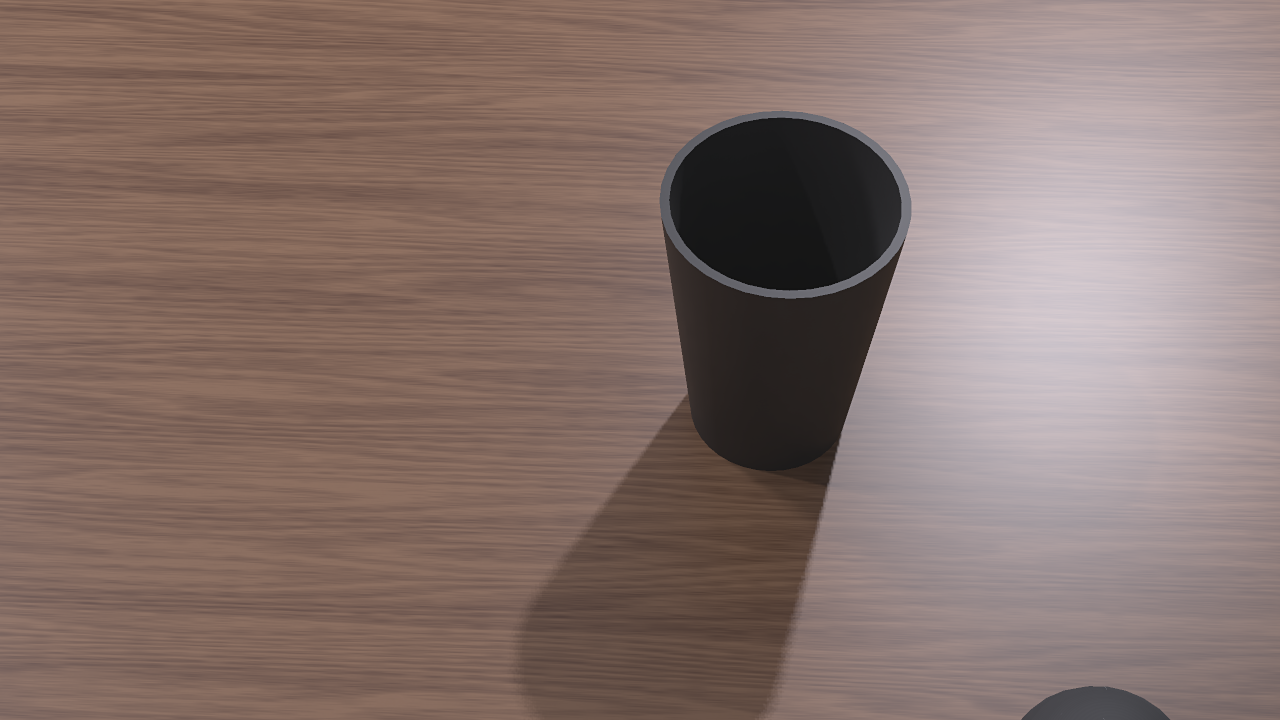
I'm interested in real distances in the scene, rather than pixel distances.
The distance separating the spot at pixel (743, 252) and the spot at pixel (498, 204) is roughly 12 cm.
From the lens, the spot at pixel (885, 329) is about 73 cm away.
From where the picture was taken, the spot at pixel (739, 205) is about 67 cm away.
